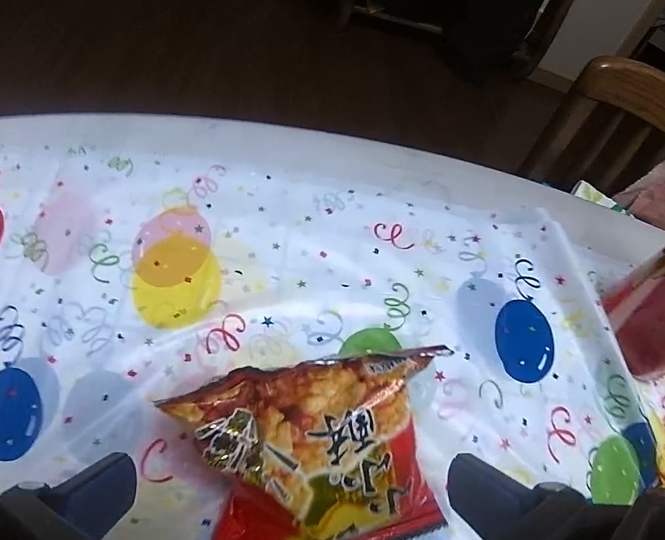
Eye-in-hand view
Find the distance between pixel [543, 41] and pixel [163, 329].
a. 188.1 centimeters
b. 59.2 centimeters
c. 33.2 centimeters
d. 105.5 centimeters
a.
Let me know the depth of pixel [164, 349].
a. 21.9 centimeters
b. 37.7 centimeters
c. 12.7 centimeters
a.
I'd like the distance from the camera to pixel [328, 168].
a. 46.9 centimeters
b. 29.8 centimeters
b.
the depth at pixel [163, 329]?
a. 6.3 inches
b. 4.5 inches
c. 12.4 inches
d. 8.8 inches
d.
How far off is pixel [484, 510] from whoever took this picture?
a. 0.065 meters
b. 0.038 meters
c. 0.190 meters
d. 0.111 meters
d.
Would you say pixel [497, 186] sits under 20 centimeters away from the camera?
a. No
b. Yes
a.
